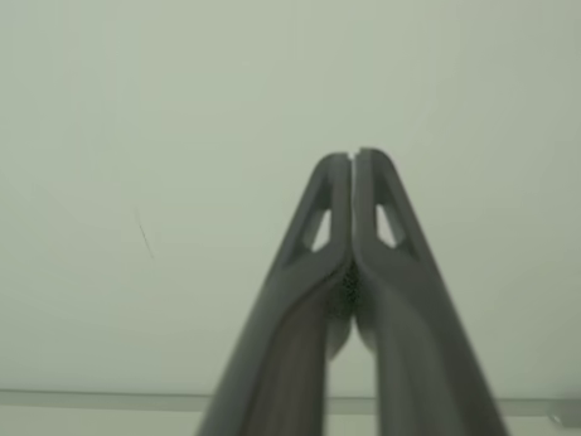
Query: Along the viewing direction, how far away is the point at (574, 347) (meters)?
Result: Approx. 0.98m
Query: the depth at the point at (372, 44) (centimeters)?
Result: Approx. 72cm
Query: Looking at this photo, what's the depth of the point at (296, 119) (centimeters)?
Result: Approx. 79cm
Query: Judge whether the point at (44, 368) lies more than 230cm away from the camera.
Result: No
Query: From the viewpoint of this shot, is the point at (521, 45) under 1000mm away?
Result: Yes
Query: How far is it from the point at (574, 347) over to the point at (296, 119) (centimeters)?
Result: Approx. 59cm
